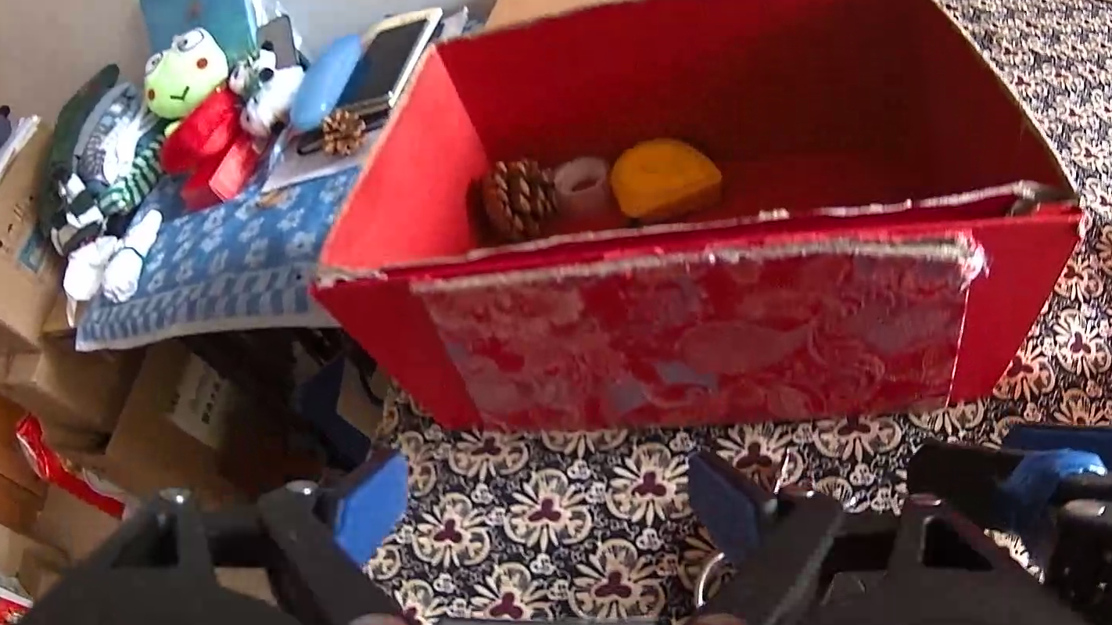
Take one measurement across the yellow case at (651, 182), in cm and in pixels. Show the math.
Physical size ≈ 6.5 cm
Edge pixels: (612, 192), (716, 166)
Size in pixels = sqrt((716 - 612)^2 + (192 - 166)^2) = 107 px
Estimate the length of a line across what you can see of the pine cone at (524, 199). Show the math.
Physical size ≈ 4.4 cm
Edge pixels: (482, 206), (555, 195)
Size in pixels = sqrt((555 - 482)^2 + (206 - 195)^2) = 74 px
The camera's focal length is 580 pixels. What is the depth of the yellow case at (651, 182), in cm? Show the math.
Distance from the camera = focal length * physical size / size in pixels = 580 * 6.5 / 107 = 35.2 cm
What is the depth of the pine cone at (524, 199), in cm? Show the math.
Distance from the camera = focal length * physical size / size in pixels = 580 * 4.4 / 74 = 34.5 cm
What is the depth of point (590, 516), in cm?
25.7
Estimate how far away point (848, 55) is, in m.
0.277
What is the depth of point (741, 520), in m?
0.099
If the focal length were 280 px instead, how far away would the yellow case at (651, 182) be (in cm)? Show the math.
Distance from the camera = focal length * physical size / size in pixels = 280 * 6.5 / 107 = 17.0 cm
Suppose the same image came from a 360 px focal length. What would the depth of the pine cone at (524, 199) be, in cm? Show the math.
Distance from the camera = focal length * physical size / size in pixels = 360 * 4.4 / 74 = 21.4 cm
